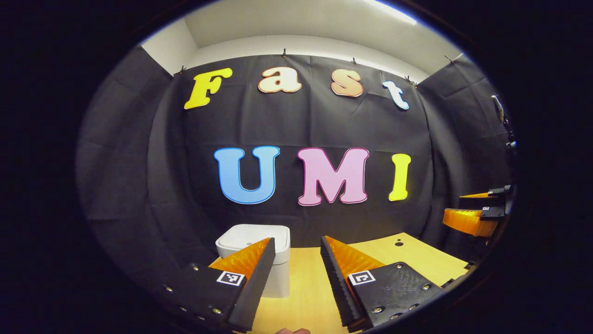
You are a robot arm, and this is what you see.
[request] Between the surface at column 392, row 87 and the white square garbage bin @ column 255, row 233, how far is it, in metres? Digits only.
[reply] 1.16
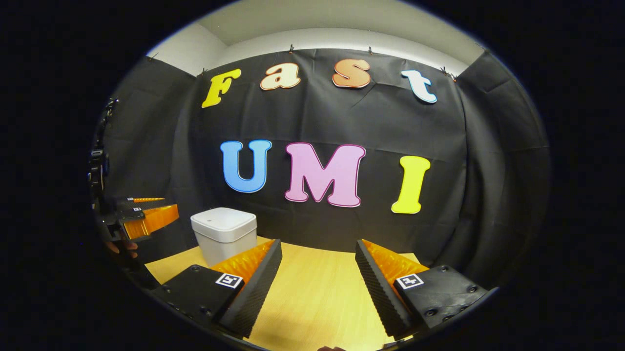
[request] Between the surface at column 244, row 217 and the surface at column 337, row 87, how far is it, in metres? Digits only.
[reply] 0.75
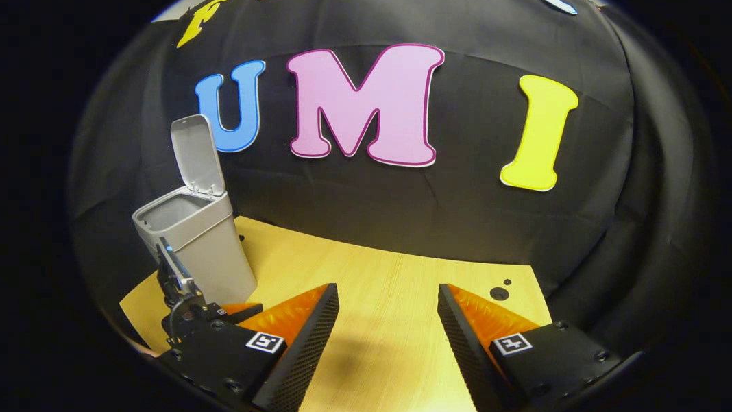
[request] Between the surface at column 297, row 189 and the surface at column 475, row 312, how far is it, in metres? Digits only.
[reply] 0.58
